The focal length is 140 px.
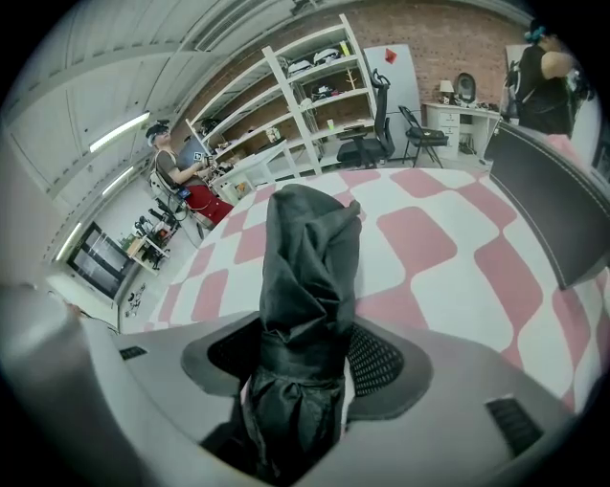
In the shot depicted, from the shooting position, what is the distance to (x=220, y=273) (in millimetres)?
216

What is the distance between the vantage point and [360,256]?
15.0 cm

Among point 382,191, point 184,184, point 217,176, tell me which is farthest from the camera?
point 217,176

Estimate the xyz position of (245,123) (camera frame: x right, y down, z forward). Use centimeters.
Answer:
(-123.4, -250.0, 239.3)

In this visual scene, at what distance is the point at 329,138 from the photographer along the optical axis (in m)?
2.335

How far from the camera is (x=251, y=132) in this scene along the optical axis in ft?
6.562

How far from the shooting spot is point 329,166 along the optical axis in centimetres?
236.3

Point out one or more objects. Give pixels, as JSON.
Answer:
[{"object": "table", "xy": [448, 277]}, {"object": "umbrella", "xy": [309, 249]}]

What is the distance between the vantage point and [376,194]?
0.671 feet

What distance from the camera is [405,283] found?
0.115 meters

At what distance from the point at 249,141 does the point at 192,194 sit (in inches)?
96.46

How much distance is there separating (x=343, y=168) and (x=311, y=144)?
619mm

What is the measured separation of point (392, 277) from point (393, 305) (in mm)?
27

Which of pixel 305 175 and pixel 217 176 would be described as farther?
pixel 305 175

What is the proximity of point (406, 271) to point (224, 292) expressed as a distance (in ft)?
0.733

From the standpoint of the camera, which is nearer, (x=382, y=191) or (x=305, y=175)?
(x=382, y=191)

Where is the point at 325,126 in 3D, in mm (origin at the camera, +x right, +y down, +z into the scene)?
(360, -2070, 2153)

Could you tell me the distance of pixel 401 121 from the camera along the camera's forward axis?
4.394 feet
